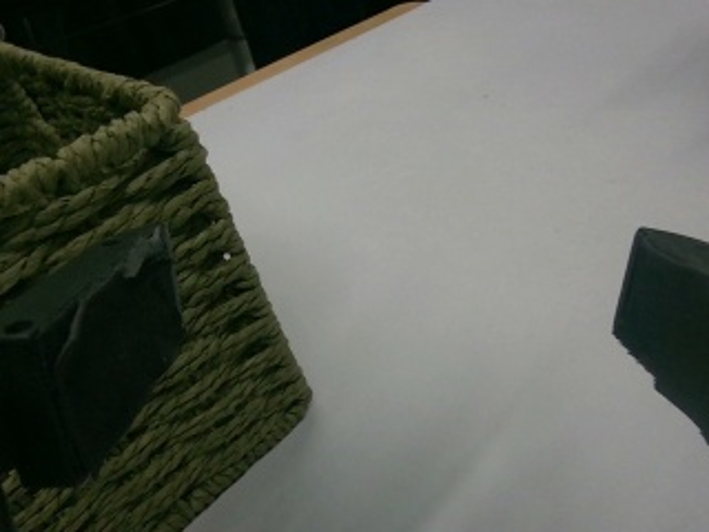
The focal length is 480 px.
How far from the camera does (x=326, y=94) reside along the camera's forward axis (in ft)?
1.433

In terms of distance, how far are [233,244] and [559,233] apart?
16.7cm

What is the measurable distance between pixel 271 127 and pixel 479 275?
0.819 feet

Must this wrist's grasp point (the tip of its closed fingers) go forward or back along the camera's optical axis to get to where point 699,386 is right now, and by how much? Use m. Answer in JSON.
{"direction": "back", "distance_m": 0.038}

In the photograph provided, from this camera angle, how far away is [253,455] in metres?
0.166

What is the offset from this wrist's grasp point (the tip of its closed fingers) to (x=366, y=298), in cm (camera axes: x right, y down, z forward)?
(-0.6, 1.3, 11.2)

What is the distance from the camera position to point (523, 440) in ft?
0.518

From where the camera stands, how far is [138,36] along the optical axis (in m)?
1.656

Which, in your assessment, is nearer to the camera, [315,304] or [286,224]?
[315,304]

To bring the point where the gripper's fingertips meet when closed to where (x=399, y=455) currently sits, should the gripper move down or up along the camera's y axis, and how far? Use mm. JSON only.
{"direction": "down", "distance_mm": 62}

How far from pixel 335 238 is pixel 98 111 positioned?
14.0 centimetres

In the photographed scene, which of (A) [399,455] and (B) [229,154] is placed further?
(B) [229,154]

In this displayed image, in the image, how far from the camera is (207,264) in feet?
0.420

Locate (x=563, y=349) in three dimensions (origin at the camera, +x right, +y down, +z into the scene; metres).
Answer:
(0.080, 0.032, 0.181)

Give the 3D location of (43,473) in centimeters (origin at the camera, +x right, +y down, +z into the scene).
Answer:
(-4.2, 2.8, 6.6)

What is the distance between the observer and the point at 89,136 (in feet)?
0.329

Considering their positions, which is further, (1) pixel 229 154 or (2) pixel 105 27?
(2) pixel 105 27

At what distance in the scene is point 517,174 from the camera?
0.277 metres

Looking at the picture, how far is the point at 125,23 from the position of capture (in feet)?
5.302

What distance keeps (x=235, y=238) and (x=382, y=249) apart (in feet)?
0.417

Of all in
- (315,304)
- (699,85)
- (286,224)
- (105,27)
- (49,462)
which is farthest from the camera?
(105,27)

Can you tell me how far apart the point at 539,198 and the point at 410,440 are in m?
0.154

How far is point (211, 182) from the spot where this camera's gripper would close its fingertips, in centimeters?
5.3

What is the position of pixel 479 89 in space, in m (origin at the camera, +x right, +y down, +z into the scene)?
(0.100, -0.141, 0.382)

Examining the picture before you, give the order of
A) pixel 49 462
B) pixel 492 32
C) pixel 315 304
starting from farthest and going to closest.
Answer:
pixel 492 32 > pixel 315 304 > pixel 49 462

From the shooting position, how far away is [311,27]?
241.7 centimetres

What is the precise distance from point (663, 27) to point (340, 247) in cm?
37.5
